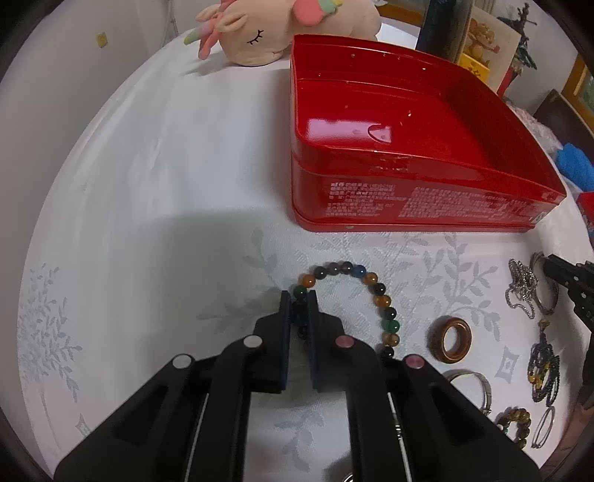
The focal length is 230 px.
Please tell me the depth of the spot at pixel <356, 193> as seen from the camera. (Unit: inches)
4.3 in
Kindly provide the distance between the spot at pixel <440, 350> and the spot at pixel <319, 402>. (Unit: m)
0.077 m
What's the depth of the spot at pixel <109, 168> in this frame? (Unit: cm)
18.1 cm
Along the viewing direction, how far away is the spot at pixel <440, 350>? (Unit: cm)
10.5 cm
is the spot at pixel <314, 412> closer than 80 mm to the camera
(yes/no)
No
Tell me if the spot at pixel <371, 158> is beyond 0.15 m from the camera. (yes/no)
No
